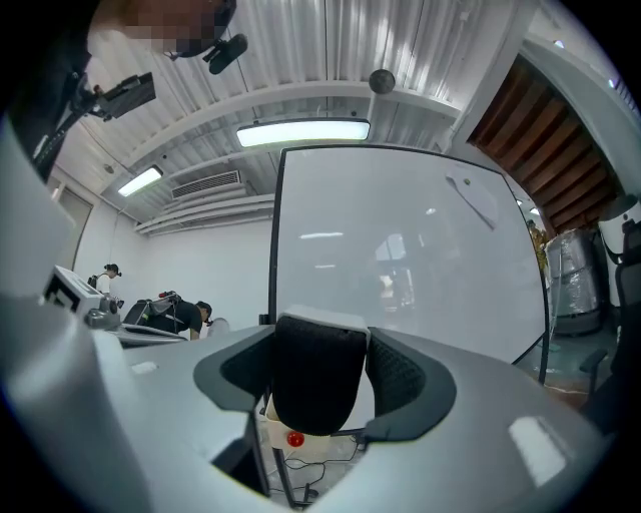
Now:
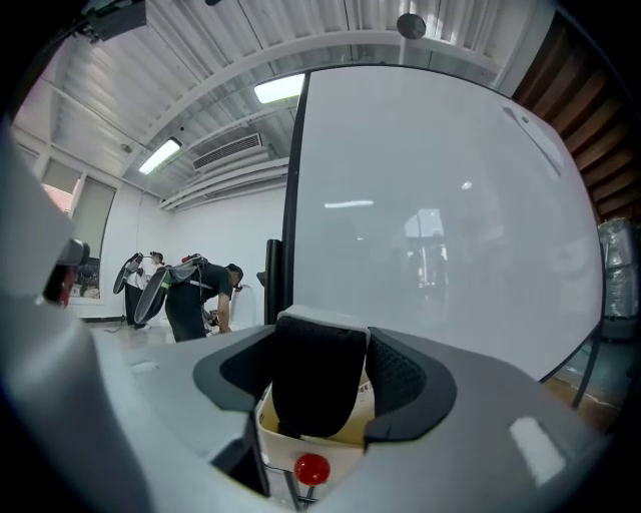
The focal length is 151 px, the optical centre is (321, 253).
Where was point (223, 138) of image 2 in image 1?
[204, 172]
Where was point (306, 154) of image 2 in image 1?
[282, 251]
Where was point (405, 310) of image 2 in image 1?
hidden
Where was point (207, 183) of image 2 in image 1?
[184, 213]
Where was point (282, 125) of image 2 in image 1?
[261, 164]
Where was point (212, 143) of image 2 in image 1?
[193, 175]
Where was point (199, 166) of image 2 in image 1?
[178, 196]
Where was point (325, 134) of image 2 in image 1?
[294, 234]
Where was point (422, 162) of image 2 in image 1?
[357, 258]
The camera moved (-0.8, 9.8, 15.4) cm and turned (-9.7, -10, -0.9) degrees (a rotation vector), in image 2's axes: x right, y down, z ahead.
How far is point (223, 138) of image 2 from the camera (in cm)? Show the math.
Same point in image 1: (204, 172)
Lens distortion: too large to triangulate
Depth ≈ 163.6 cm
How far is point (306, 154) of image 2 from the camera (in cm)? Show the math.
Same point in image 1: (282, 251)
Lens distortion: too large to triangulate
Depth ≈ 23.1 cm
